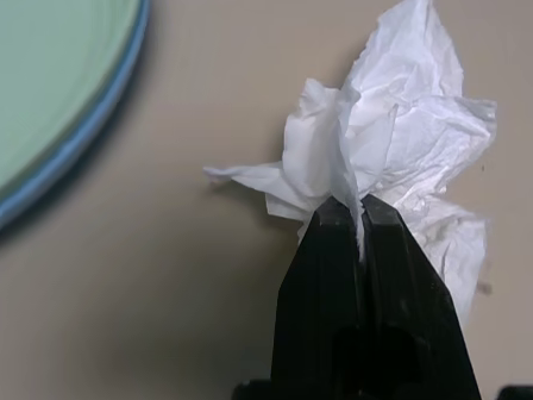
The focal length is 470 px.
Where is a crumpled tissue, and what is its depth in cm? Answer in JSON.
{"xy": [402, 142], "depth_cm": 12.5}
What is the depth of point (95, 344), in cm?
12.7
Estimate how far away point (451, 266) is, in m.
0.121
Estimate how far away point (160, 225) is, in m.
0.143
